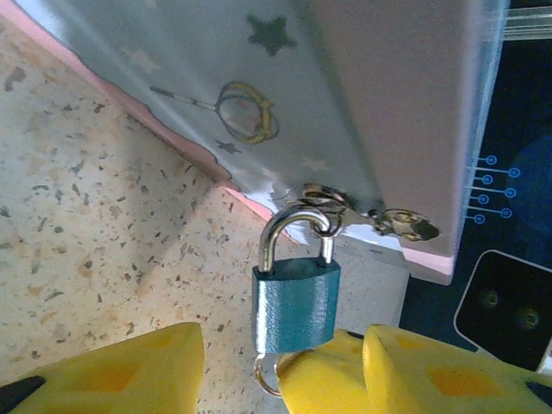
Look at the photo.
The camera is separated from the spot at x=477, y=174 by 65.5 centimeters.
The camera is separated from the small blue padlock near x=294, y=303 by 9.5 centimeters.
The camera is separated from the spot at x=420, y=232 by 8.8 centimeters.
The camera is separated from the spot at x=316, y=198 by 8.6 centimeters.
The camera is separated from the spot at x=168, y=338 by 8.0 centimeters.
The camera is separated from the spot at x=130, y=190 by 9.3 centimeters.
